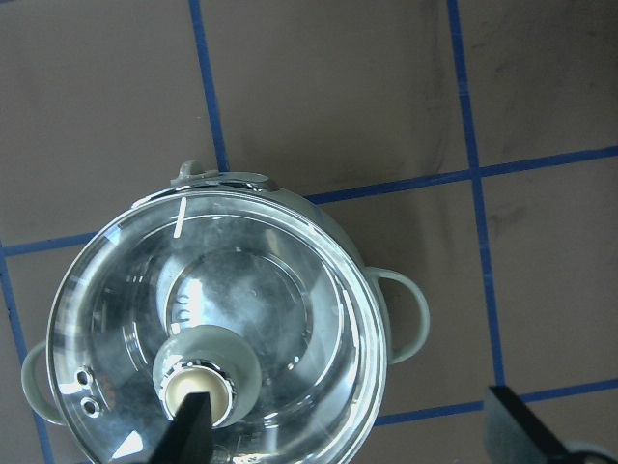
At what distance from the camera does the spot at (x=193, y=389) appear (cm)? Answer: 26 cm
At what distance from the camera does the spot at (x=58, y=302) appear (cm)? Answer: 31 cm
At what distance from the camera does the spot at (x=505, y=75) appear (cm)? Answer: 43 cm
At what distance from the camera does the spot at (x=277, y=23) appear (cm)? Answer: 42 cm
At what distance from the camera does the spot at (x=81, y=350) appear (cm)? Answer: 33 cm
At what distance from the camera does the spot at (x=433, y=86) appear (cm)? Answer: 43 cm
